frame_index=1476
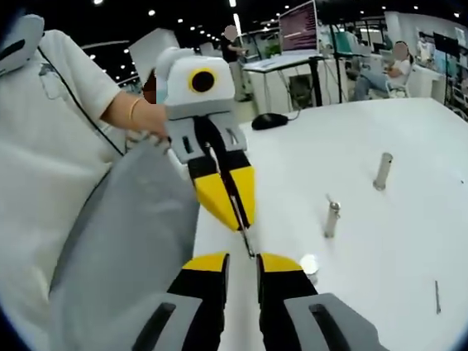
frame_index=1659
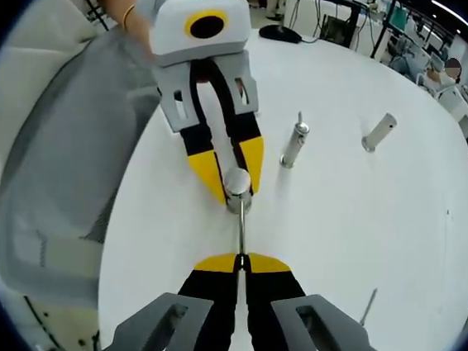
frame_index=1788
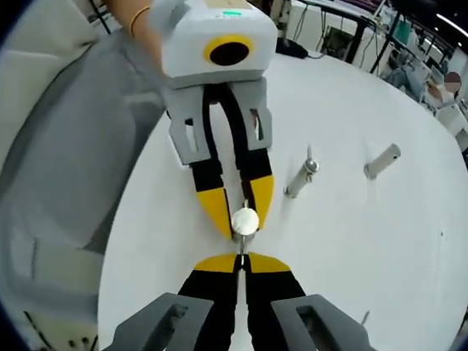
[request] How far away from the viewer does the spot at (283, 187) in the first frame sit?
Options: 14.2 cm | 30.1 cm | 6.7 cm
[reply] 30.1 cm
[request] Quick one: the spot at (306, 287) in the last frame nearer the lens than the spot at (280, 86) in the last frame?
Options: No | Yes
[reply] Yes
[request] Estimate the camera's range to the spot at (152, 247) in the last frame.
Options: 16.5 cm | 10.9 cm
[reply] 16.5 cm
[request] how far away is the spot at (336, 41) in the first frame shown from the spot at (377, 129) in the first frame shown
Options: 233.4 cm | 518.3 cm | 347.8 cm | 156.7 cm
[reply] 156.7 cm
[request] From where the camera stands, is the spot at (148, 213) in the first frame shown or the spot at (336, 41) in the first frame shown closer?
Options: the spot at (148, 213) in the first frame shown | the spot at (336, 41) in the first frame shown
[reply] the spot at (148, 213) in the first frame shown
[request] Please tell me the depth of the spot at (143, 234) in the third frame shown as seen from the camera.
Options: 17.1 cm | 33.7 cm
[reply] 17.1 cm
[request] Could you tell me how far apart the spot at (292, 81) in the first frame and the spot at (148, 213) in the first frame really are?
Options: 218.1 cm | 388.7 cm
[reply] 218.1 cm
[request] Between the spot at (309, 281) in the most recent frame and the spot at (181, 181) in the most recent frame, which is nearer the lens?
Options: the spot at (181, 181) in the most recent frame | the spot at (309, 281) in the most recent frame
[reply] the spot at (309, 281) in the most recent frame
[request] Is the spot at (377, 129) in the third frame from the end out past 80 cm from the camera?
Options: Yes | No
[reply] No
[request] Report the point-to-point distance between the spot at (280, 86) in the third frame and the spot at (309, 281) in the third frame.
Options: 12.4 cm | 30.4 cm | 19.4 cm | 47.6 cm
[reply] 30.4 cm
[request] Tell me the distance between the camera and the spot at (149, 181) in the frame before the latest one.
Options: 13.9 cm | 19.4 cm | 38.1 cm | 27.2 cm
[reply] 19.4 cm
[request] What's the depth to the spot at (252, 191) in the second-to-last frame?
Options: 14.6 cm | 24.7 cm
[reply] 14.6 cm
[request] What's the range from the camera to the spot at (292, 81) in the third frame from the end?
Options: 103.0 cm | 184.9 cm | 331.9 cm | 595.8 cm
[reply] 184.9 cm
